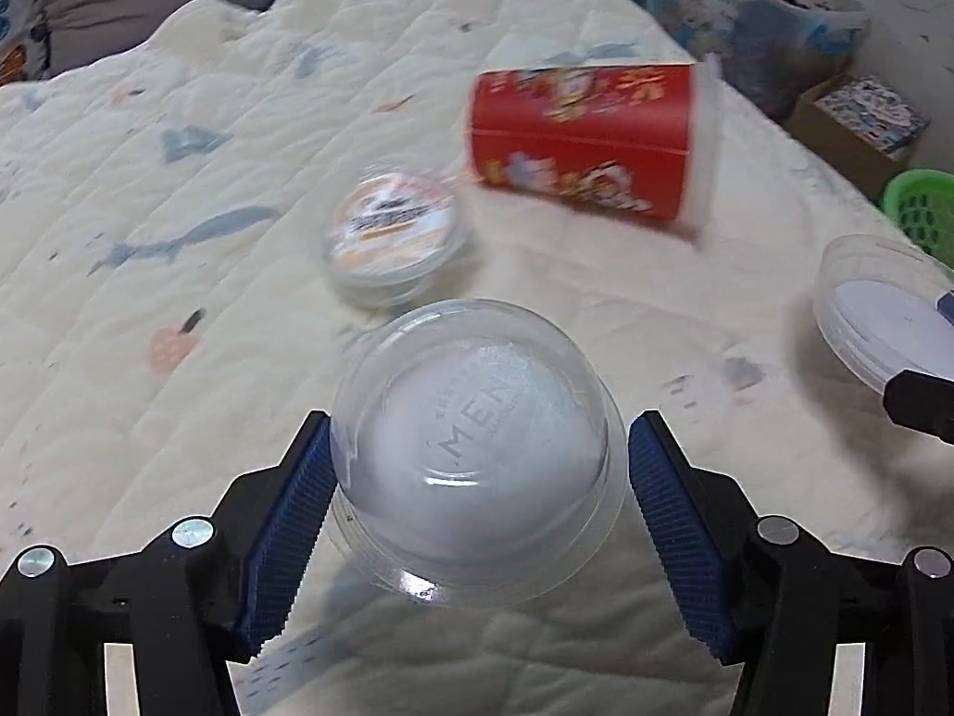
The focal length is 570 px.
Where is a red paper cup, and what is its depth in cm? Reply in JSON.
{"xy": [622, 138], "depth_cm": 24.0}
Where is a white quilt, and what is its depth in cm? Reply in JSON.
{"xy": [26, 393], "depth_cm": 19.5}
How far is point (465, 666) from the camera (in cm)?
14.6
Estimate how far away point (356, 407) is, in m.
0.133
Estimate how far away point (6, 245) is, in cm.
25.3
